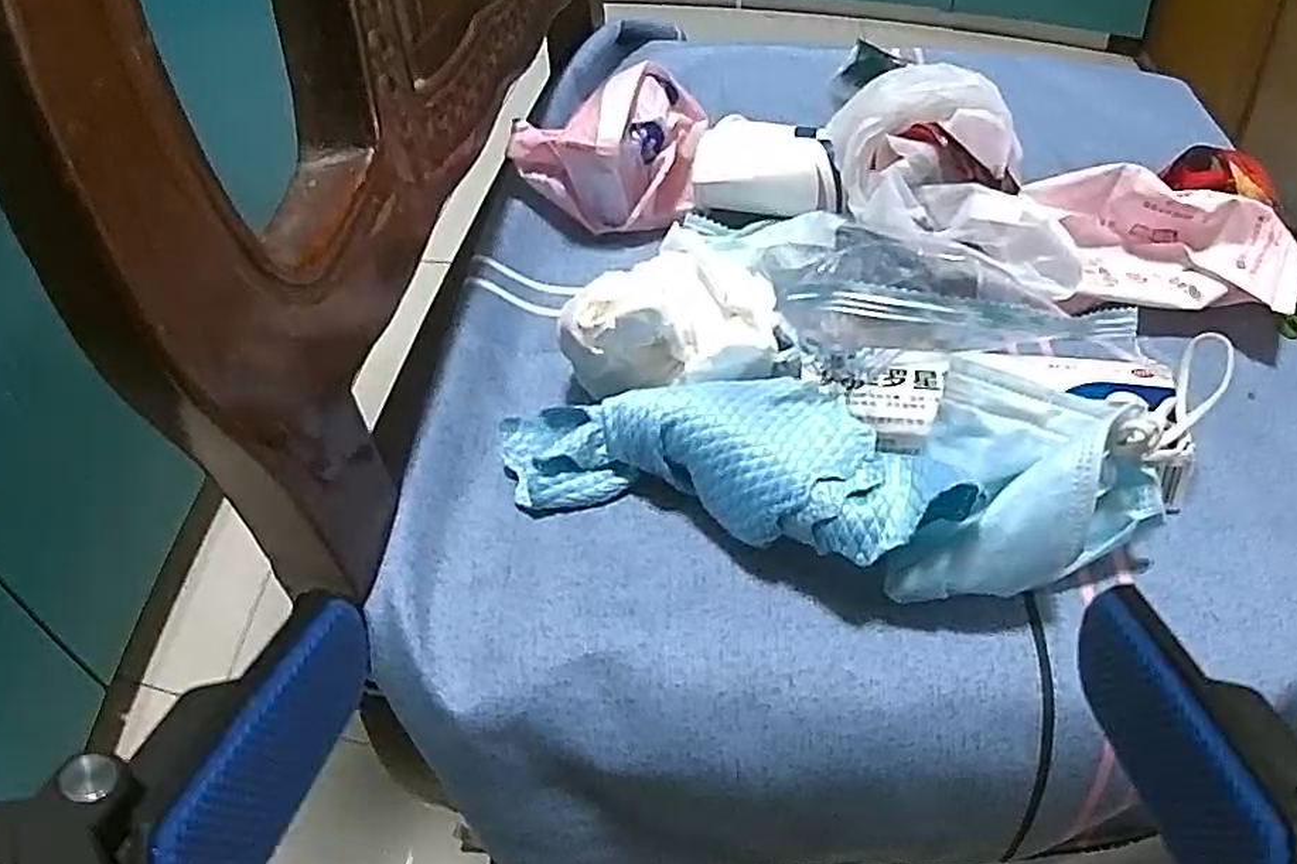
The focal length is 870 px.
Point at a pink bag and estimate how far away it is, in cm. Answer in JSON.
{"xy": [614, 167], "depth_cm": 36.1}
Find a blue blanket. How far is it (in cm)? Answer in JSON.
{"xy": [647, 703], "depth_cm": 23.0}
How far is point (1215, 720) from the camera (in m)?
0.075
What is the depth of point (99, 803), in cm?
5.8
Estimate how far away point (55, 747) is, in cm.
50.1
